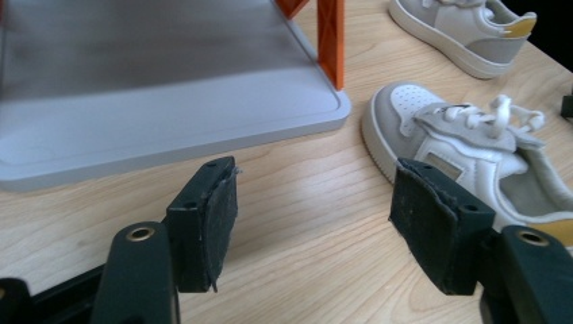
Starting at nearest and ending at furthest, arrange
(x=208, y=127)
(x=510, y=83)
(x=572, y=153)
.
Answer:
(x=208, y=127) < (x=572, y=153) < (x=510, y=83)

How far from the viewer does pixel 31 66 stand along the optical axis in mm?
198

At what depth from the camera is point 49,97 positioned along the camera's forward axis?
7.36 inches

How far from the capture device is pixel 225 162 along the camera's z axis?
96mm

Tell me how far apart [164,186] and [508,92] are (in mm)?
376

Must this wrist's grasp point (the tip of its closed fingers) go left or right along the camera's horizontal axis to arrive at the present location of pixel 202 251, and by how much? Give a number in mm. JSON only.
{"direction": "left", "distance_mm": 30}

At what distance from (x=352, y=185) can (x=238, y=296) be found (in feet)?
0.349

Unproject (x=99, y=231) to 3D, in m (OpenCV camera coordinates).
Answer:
(-0.101, 0.037, 0.157)

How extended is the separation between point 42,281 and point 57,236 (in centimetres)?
2.2

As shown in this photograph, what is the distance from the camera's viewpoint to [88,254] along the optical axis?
0.491ft

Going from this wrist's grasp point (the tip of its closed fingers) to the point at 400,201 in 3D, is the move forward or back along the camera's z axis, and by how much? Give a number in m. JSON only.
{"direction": "back", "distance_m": 0.017}

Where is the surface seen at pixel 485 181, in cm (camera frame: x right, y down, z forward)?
(10.9, 1.1, 16.0)

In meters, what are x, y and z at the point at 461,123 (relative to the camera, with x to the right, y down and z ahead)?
(0.108, -0.024, 0.180)

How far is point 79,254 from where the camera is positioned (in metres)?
0.149

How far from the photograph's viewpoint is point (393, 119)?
21.1 cm

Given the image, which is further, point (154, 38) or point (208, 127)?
point (154, 38)

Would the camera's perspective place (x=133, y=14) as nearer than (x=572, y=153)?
Yes

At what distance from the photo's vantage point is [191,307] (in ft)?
0.481

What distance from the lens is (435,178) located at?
3.34 inches

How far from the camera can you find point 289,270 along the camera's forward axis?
0.167m

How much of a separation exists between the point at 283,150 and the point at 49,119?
149mm

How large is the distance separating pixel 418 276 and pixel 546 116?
0.275 metres

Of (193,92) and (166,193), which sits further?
(193,92)

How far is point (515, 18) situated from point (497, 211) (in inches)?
10.08

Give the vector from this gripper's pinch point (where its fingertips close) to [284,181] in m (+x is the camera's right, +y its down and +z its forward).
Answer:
(-0.011, 0.006, 0.087)

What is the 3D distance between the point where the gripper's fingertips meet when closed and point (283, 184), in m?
0.086

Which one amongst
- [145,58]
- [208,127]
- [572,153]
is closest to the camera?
[208,127]
